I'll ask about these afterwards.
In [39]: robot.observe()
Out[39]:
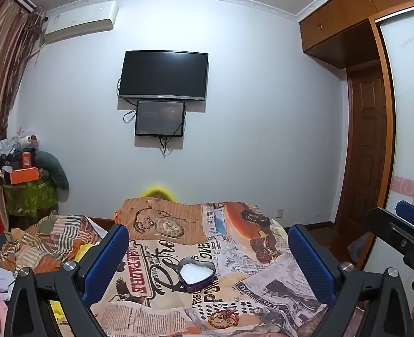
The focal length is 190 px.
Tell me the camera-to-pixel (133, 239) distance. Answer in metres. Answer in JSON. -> {"estimate_m": 0.638}
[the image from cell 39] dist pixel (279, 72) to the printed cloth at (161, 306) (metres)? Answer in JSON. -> {"estimate_m": 1.992}
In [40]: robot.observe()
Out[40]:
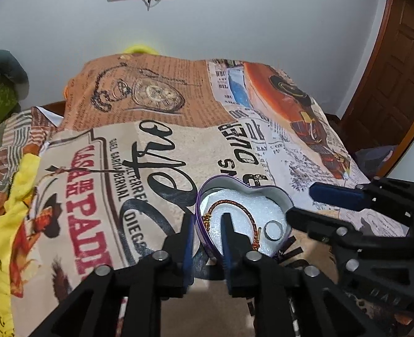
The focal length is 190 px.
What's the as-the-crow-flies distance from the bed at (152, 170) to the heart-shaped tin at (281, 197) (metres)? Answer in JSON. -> {"estimate_m": 0.153}
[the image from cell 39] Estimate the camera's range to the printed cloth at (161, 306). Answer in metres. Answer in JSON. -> {"estimate_m": 0.338}
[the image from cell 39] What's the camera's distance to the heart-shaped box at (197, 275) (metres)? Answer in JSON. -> {"estimate_m": 0.434}
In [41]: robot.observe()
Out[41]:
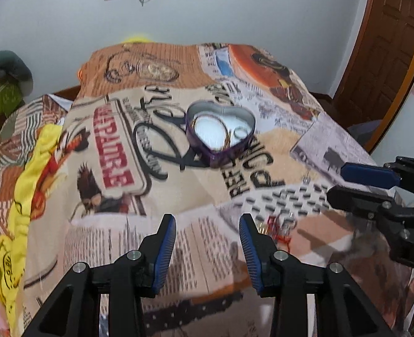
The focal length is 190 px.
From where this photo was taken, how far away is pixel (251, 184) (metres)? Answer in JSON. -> {"estimate_m": 0.208}
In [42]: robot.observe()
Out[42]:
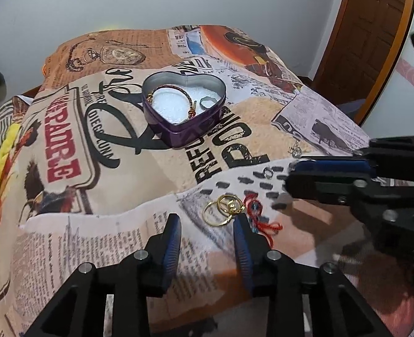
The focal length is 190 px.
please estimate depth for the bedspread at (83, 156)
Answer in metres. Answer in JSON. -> {"estimate_m": 0.170}
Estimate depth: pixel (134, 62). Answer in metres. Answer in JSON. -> {"estimate_m": 0.406}
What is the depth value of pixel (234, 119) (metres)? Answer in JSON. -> {"estimate_m": 0.205}
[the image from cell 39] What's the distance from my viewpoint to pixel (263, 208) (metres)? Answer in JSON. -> {"estimate_m": 1.811}
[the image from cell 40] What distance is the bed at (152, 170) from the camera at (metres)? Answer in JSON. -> {"estimate_m": 0.226}
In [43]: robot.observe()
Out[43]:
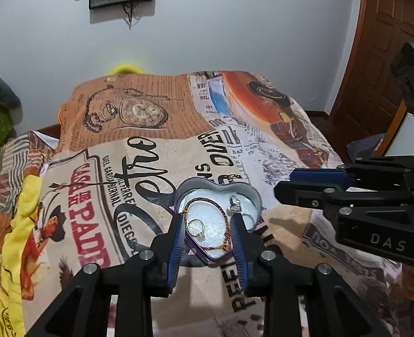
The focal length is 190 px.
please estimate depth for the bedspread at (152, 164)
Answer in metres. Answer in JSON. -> {"estimate_m": 0.303}
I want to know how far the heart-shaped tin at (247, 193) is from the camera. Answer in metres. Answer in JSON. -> {"estimate_m": 0.227}
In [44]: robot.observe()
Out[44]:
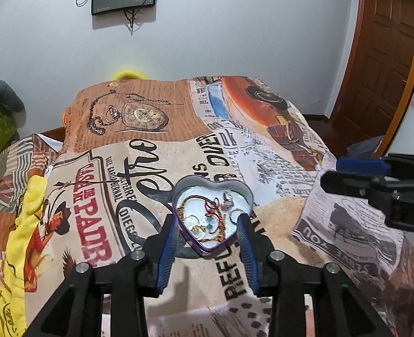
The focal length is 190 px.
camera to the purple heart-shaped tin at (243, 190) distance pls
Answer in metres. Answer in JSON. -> {"estimate_m": 0.241}
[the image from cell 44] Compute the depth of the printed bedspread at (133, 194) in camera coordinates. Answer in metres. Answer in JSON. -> {"estimate_m": 0.247}
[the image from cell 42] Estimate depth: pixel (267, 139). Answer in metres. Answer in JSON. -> {"estimate_m": 0.179}
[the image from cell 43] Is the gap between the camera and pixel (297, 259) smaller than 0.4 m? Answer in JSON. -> {"estimate": true}
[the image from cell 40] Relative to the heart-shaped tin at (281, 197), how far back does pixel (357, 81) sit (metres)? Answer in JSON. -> {"estimate_m": 1.194}
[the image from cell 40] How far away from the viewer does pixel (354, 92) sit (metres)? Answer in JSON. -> {"estimate_m": 1.452}
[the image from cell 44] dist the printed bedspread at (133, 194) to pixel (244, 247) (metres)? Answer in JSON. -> {"estimate_m": 0.197}
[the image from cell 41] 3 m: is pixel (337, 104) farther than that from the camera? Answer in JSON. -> {"estimate": false}
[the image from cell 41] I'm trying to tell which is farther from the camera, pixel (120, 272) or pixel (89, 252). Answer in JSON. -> {"estimate": "pixel (89, 252)"}
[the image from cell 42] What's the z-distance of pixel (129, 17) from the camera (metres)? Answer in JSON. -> {"estimate_m": 0.866}
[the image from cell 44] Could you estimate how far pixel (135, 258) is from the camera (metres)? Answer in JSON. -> {"estimate_m": 0.073}
